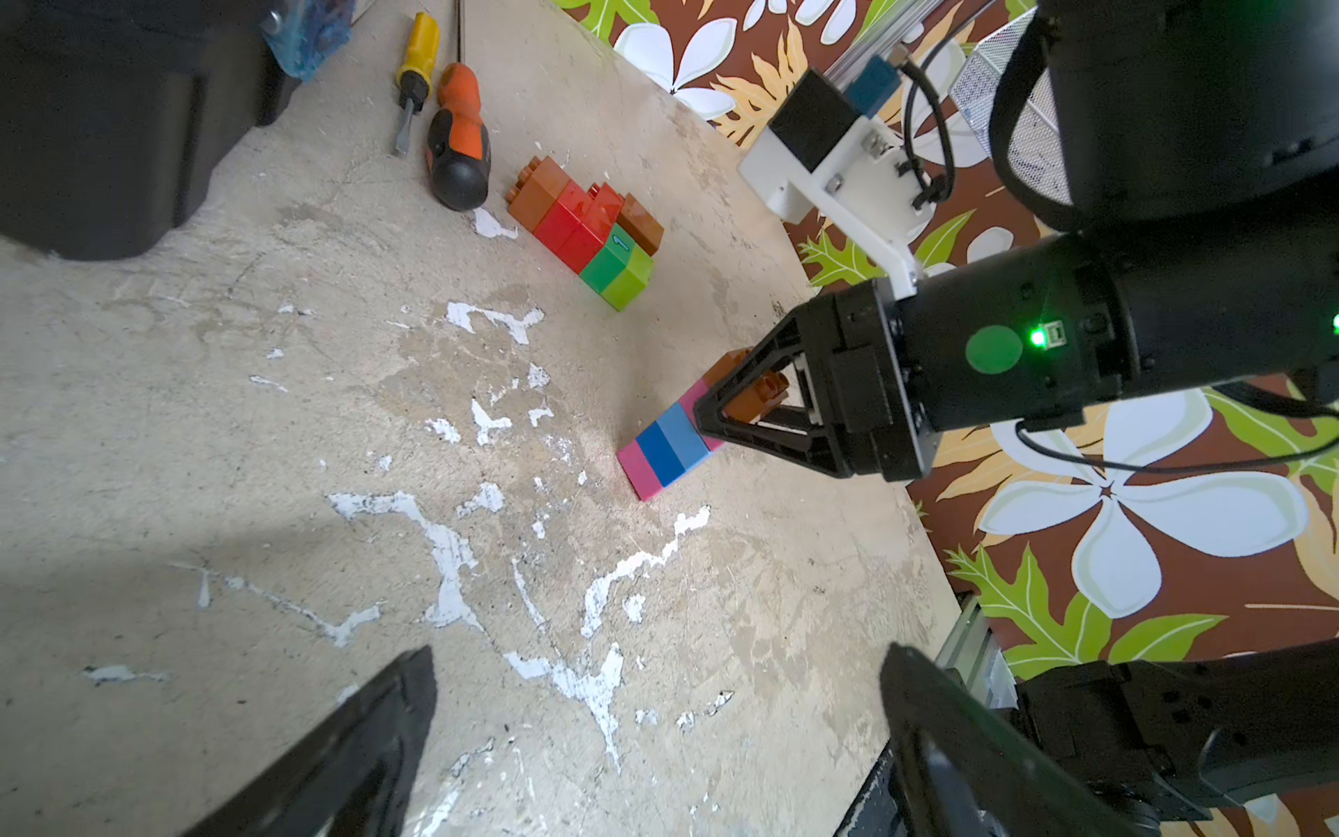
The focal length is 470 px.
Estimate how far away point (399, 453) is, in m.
0.194
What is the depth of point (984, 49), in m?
0.508
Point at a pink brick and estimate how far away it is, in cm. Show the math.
Position in the image: (634, 463)
Endpoints: (625, 447), (653, 497)
Span in pixels = √((653 − 625)² + (497 − 447)²) = 57 px
True span ≈ 3.2 cm
Depth = focal length × true span ÷ span in pixels = 470 × 3.2 ÷ 57 = 26.4 cm
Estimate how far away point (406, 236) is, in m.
0.241
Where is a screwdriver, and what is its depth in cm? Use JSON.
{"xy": [457, 134], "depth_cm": 25.2}
